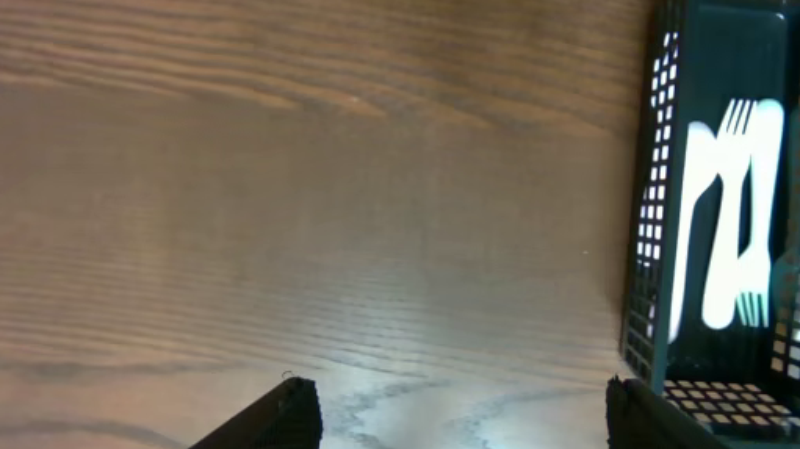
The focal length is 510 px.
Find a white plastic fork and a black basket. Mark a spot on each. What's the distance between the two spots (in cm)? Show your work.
White plastic fork: pixel (730, 144), depth ≈ 35.7 cm
Black basket: pixel (783, 21), depth ≈ 35.9 cm
Difference across the image ≈ 9.8 cm
Depth difference = 35.9 − 35.7 = 0.2 cm
Distance = √(difference across the image² + depth difference²) = √(9.8² + 0.2²) = 9.8 cm
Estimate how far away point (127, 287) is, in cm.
34.7
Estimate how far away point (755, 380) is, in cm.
36.8
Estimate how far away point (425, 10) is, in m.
0.350
